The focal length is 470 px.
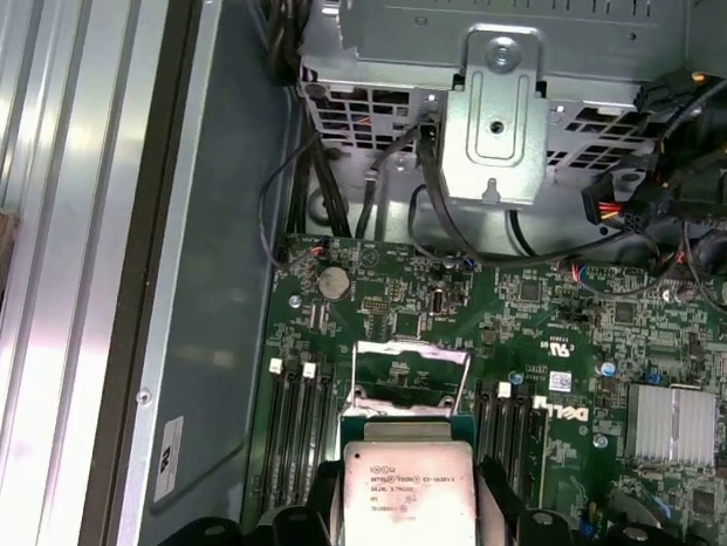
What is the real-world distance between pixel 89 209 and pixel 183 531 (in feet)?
0.992

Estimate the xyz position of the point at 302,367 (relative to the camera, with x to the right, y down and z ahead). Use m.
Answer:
(-0.038, 0.058, 0.287)

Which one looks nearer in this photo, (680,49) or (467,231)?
(680,49)

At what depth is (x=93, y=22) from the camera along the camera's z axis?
0.354 m

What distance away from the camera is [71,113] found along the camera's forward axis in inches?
13.70

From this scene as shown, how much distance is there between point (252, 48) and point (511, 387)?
23.1cm

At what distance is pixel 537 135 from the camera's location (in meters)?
0.217

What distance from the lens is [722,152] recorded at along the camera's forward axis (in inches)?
8.31

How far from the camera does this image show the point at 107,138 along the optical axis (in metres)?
0.344

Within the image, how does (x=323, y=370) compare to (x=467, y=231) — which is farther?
(x=467, y=231)

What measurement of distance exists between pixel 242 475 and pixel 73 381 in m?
0.148

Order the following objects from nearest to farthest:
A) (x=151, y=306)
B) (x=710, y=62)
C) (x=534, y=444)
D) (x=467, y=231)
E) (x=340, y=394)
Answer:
(x=151, y=306) → (x=710, y=62) → (x=534, y=444) → (x=340, y=394) → (x=467, y=231)

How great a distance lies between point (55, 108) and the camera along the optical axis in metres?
0.349

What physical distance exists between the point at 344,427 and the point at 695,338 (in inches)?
9.57

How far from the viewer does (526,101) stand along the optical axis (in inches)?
8.63

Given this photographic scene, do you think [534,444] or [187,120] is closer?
[187,120]

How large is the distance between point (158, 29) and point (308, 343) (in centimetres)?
26.6

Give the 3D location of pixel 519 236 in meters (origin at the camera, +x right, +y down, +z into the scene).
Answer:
(0.099, -0.023, 0.296)

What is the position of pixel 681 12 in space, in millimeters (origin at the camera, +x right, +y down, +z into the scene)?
(151, -124, 219)

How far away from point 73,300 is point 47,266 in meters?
0.033

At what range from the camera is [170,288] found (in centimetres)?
14.9

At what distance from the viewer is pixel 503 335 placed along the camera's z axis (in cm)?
28.7

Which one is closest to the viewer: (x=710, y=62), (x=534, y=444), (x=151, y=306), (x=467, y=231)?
(x=151, y=306)
